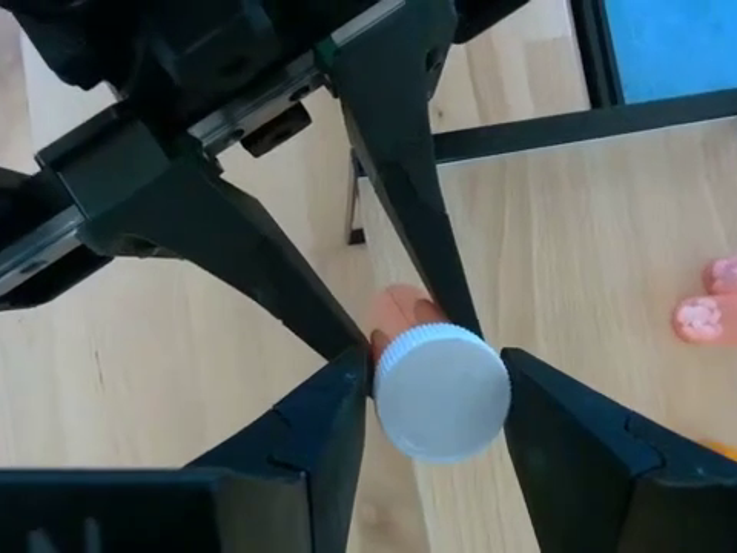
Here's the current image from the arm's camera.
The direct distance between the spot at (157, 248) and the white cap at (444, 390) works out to 7 cm.
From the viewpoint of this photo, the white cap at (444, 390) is 9 cm away.
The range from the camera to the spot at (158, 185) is 10 cm.
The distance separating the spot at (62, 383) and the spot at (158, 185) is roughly 31 cm.
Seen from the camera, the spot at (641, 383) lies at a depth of 23 cm.
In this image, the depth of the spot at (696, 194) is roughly 24 cm.
